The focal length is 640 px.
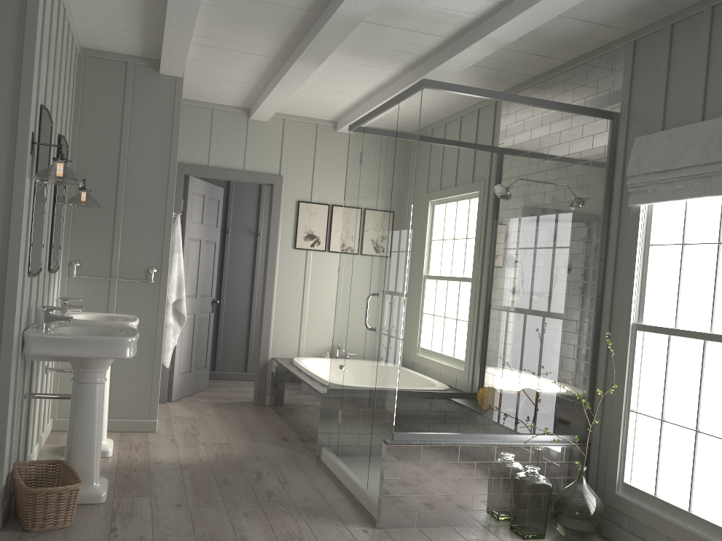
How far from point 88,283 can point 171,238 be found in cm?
70

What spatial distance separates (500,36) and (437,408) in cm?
206

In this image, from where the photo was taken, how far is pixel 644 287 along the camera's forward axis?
11.6ft

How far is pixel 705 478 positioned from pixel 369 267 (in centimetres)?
202

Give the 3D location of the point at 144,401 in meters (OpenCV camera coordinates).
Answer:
(-1.63, 0.99, 4.74)

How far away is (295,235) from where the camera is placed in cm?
615

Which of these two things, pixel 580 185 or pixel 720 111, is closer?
pixel 720 111

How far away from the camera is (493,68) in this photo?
175 inches

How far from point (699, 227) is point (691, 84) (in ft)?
2.33

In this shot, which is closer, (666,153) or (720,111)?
(720,111)

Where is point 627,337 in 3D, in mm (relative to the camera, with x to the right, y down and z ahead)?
(1422, 360, 3549)

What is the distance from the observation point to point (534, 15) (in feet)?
10.9

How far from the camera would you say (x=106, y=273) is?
4.63m

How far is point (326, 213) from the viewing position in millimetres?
6233

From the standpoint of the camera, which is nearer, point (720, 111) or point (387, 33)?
point (720, 111)

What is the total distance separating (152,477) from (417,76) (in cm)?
314

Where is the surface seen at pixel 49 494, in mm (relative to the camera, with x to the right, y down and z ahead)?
(-1433, 1032, 2853)

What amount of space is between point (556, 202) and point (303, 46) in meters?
1.82

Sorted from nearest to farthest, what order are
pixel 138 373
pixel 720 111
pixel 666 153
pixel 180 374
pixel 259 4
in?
pixel 720 111
pixel 666 153
pixel 259 4
pixel 138 373
pixel 180 374

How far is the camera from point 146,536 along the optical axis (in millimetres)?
2942

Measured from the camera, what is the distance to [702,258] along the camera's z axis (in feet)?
10.6

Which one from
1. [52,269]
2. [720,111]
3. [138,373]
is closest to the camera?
[720,111]

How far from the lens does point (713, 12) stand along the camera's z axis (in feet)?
10.6
